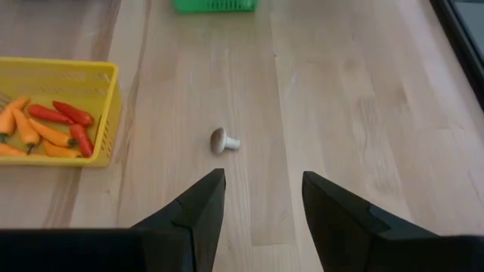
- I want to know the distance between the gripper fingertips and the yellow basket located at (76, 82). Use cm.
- 27.8 cm
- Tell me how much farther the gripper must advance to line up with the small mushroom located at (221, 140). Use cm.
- 16.2 cm
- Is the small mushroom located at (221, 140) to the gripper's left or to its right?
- Left
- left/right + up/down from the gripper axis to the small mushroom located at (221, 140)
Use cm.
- 3.5 cm left, 4.5 cm down
